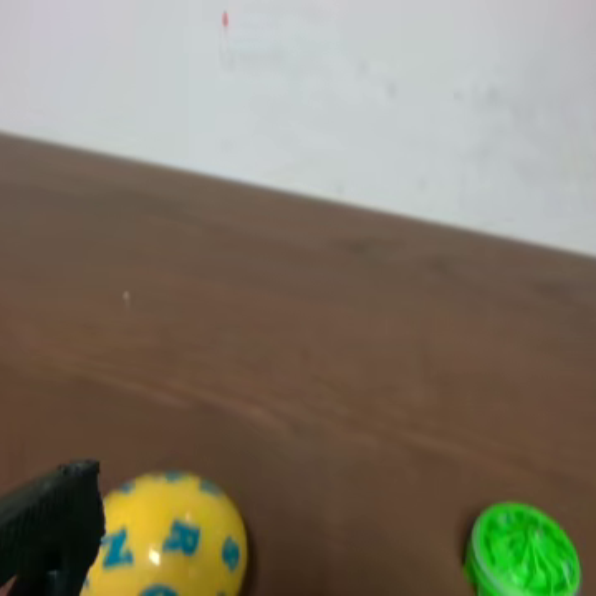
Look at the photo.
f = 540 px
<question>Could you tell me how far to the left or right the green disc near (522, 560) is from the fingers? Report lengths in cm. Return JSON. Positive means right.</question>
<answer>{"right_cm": 7.8}</answer>
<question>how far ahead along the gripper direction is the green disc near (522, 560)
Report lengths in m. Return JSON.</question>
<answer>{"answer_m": 0.096}</answer>
